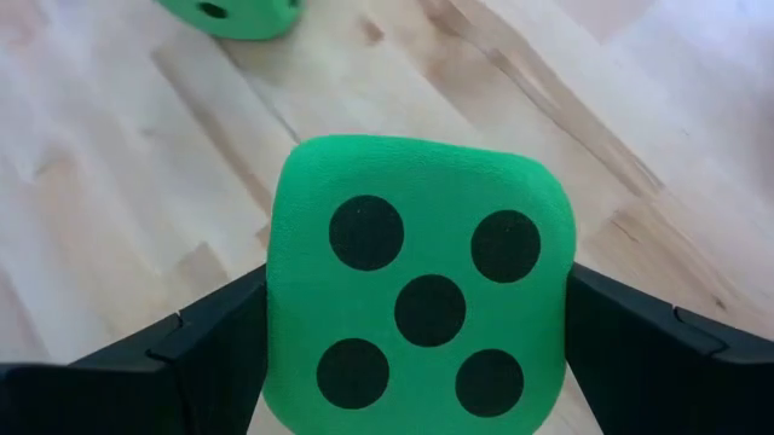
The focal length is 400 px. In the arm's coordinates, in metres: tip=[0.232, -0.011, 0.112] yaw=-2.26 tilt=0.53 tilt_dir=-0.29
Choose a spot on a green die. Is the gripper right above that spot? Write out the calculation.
Green die: pixel (423, 247)
Going straight down, the gripper lands at: (423, 282)
Gap right in the image: about 0.002 m
Gap up in the image: about 0.008 m
Image right, in the arm's axes = (cos(yaw), sin(yaw)) = (cos(-2.26), sin(-2.26)) = (-0.636, -0.772)
Image up, in the arm's axes = (-sin(yaw), cos(yaw)) = (0.772, -0.636)
Move = gap right * image right + gap up * image up = 0.002 * (-0.636, -0.772) + 0.008 * (0.772, -0.636) = (0.005, -0.007) m
New position = tip + move = (0.232, -0.011) + (0.005, -0.007) = (0.237, -0.018) m
Length of the move = sqrt(0.005^2 + (-0.007)^2) = 0.009 m
Lined up (within 0.02 m)? 0.009 < 0.02, so yes
